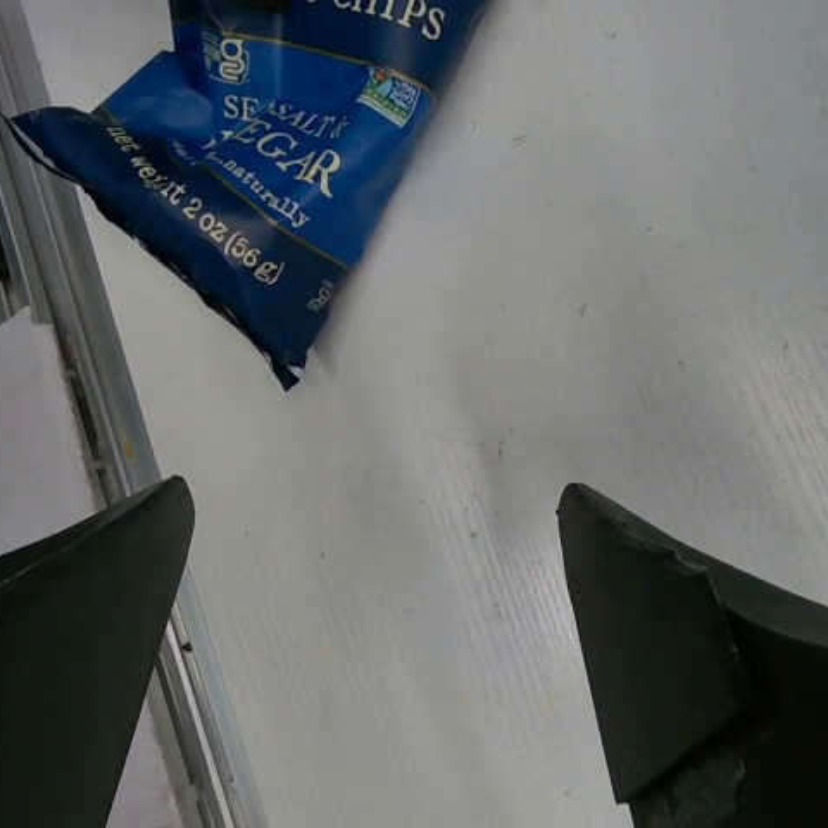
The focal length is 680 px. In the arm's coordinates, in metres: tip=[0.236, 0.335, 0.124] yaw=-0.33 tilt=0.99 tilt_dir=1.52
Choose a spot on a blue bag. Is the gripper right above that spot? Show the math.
Blue bag: at (282, 156)
Spot straight below the gripper: (498, 483)
Error right in the image ≈ -0.066 m
Error up in the image ≈ 0.116 m
Image right, in the arm's axes = (cos(yaw), sin(yaw)) = (cos(-0.33), sin(-0.33)) = (0.946, -0.324)
Image up, in the arm's axes = (-sin(yaw), cos(yaw)) = (0.324, 0.946)
Move = error right × image right + error up × image up = -0.066 × (0.946, -0.324) + 0.116 × (0.324, 0.946) = (-0.025, 0.131) m
Goal = tip + move = (0.236, 0.335) + (-0.025, 0.131) = (0.211, 0.466) m
Length of the move = √((-0.025)² + 0.131²) = 0.133 m
Lined up (within 0.02 m)? 0.133 ≥ 0.02, so no
